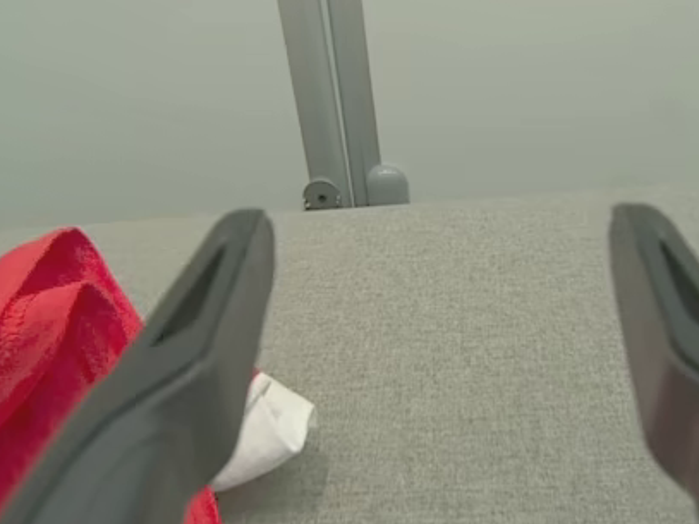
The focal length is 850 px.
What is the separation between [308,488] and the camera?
11.43 inches

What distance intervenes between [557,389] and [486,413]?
0.094 ft

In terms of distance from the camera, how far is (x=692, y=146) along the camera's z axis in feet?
2.202

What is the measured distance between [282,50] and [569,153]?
9.84 inches

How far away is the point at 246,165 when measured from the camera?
72.0 cm

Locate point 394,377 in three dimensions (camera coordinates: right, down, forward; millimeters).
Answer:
(17, 44, 331)

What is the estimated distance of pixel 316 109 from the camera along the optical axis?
68.6cm

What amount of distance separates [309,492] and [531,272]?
0.153 metres

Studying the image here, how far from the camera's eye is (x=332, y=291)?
39.1cm

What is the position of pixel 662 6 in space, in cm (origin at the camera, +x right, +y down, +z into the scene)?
(23.9, -19.5, 61.7)

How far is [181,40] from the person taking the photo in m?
0.668

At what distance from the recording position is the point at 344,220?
0.453 metres

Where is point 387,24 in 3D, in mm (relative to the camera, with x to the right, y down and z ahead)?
(29, -186, 649)

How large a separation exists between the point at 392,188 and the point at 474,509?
0.471 metres

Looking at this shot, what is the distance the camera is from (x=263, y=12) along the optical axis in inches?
25.54

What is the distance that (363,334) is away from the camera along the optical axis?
14.09 inches

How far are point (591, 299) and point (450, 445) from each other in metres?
0.104
